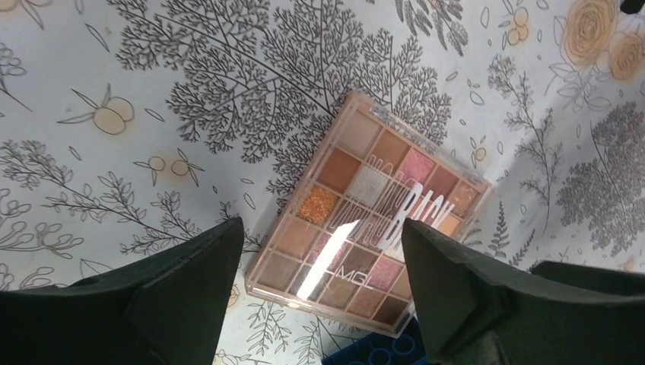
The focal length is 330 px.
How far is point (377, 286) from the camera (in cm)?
19.1
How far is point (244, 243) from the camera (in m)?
0.157
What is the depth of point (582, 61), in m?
0.188
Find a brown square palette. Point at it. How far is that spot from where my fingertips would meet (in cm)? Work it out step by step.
Where the fingertips would meet: at (319, 227), depth ≈ 14.9 cm
Brown square palette: at (382, 179), depth ≈ 16.9 cm
Forward = object depth - fingertip depth = 16.9 - 14.9 = 2.0 cm
Right of the fingertips ≈ 3.2 cm
Down from the fingertips ≈ -2.2 cm
Straight-line distance = sqrt(forward^2 + right^2 + down^2) = sqrt(2.0^2 + 3.2^2 + (-2.2)^2) = 4.4 cm
